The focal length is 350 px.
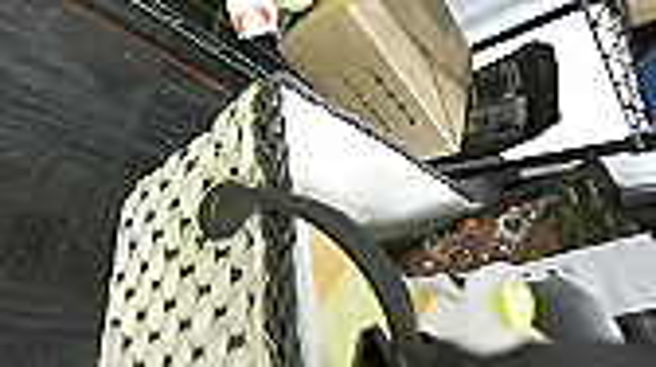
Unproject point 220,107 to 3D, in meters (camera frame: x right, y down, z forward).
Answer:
(-0.206, -0.173, 0.702)

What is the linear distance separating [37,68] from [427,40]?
1.993ft

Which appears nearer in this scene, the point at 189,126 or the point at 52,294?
the point at 52,294

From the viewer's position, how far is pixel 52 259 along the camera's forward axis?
479mm

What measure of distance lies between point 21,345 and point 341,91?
1.856ft

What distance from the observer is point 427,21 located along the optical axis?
0.619m

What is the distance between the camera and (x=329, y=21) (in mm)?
480

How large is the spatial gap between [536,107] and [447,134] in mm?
188

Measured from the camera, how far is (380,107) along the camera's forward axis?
571mm

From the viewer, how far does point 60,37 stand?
52.4 cm

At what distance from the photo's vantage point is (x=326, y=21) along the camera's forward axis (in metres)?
0.482

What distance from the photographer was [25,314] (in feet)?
1.481

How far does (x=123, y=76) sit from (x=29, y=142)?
0.575 ft

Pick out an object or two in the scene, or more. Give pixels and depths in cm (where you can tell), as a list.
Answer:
- dark curved handle (345, 228)
- basket (189, 263)
- carpet floor (60, 146): 50.5 cm

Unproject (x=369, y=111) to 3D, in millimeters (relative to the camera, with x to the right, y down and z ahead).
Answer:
(77, -138, 589)

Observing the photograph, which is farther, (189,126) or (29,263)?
(189,126)

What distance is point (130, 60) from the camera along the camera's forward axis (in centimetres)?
59.2
